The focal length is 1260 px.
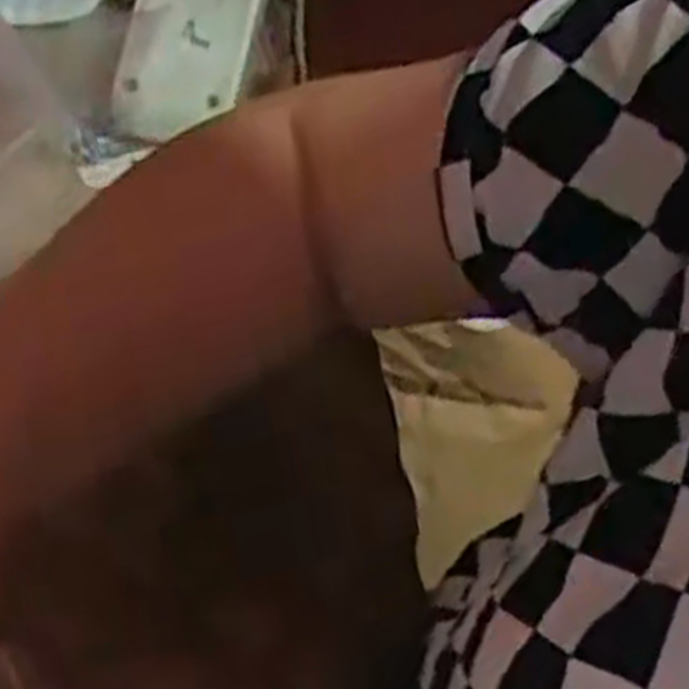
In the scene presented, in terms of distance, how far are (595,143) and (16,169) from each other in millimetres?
336

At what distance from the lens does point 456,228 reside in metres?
0.360

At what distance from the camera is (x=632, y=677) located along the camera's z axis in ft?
1.007

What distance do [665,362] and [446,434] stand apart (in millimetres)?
500

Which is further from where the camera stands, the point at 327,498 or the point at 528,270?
the point at 327,498

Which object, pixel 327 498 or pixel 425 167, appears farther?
pixel 327 498

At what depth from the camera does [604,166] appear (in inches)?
12.74

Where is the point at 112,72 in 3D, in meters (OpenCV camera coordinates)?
(-0.111, -0.130, 0.597)

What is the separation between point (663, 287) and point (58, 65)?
0.366 m

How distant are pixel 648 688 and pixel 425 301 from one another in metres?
0.154

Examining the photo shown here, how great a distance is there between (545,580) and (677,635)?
5.9cm

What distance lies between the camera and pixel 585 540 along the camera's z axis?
33.8 cm

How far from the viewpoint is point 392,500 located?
49.8 centimetres

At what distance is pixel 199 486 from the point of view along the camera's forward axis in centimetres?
46.3

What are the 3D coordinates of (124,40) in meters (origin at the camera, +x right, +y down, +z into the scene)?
(-0.106, -0.146, 0.604)

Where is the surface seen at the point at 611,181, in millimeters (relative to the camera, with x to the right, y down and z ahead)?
(67, -41, 324)

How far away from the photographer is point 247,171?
395mm

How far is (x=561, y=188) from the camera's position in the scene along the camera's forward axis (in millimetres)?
332

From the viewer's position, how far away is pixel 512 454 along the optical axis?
846 millimetres

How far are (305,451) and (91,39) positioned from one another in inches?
10.32
